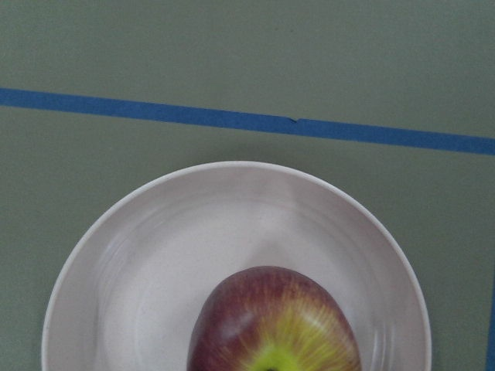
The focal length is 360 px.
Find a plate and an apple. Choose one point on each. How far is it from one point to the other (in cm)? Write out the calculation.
Plate: pixel (138, 277), depth ≈ 20.3 cm
Apple: pixel (267, 318), depth ≈ 14.9 cm
Difference in the image plane ≈ 7.0 cm
Depth difference = 20.3 − 14.9 = 5.4 cm
Total distance = √(difference in the image plane² + depth difference²) = √(7.0² + 5.4²) = 8.8 cm
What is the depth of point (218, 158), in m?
0.208
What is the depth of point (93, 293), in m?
0.195
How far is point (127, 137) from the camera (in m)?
0.206
